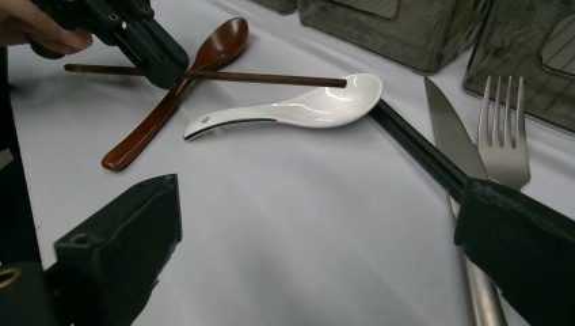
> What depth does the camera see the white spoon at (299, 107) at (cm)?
19.2
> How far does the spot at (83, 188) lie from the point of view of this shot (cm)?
18.9
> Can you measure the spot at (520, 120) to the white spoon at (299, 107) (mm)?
127
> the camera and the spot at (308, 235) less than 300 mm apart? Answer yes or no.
yes
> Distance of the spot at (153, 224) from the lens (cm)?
6.6
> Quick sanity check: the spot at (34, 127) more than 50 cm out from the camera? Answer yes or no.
no
